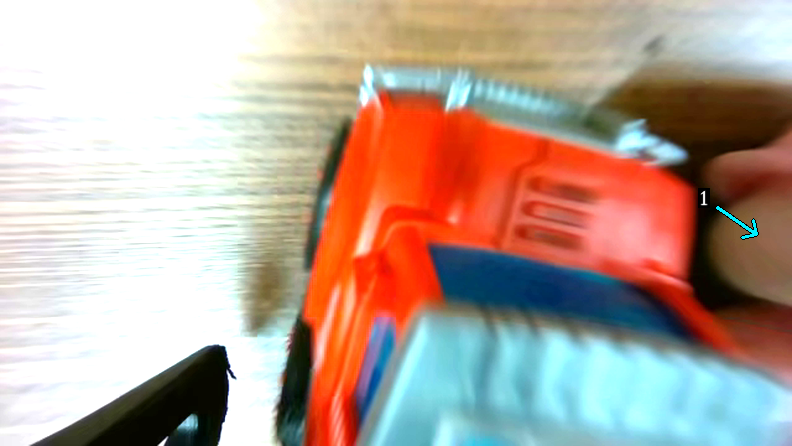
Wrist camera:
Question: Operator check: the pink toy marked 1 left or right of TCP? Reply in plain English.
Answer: The side of the gripper that the pink toy marked 1 is on is the right.

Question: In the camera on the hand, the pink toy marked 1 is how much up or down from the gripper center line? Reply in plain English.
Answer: In the wrist view, the vertical jog that puts the tool tip in line with the pink toy marked 1 is 1.4 inches up.

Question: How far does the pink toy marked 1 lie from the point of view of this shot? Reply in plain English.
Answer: The pink toy marked 1 has a depth from the camera of 3.1 inches.

